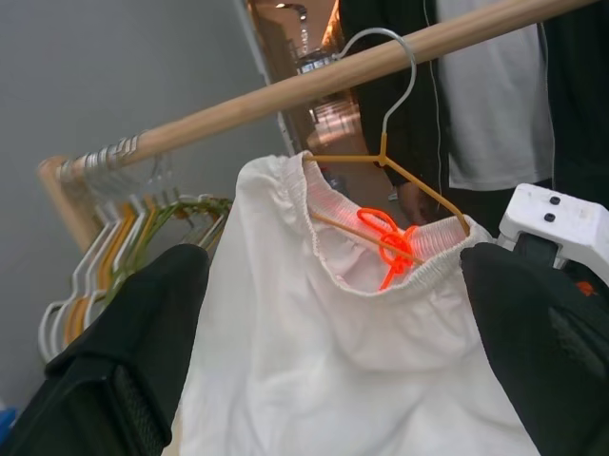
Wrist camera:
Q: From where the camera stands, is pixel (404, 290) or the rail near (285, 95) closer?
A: pixel (404, 290)
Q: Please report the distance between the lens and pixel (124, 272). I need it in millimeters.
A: 356 millimeters
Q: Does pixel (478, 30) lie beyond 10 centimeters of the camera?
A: yep
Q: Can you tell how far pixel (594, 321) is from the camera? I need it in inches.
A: 2.5 inches
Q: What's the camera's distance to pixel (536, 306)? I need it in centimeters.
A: 7.2 centimeters
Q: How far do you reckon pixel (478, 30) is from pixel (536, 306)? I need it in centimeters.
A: 27.9 centimeters
